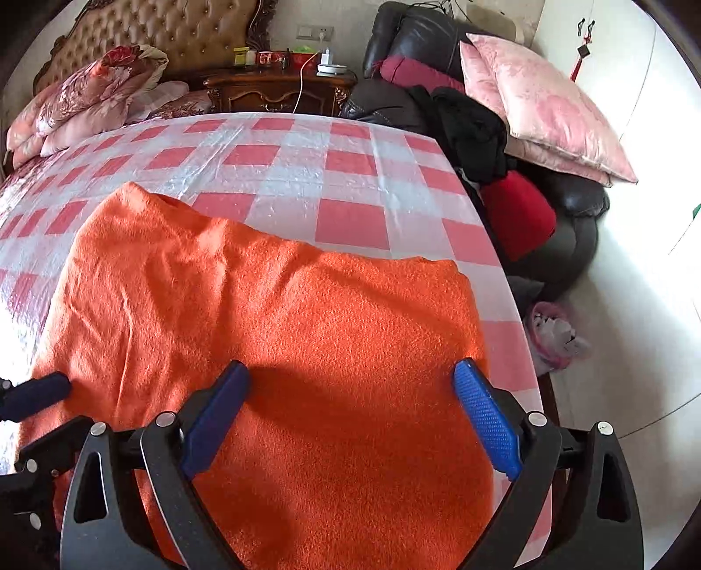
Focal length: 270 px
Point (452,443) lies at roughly 9 cm from the camera.
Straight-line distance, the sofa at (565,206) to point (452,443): 88 cm.
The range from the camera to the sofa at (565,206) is 62 cm.
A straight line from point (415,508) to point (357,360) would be 7 cm long.
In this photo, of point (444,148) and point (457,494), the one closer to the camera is point (457,494).
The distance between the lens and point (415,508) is 8 cm.
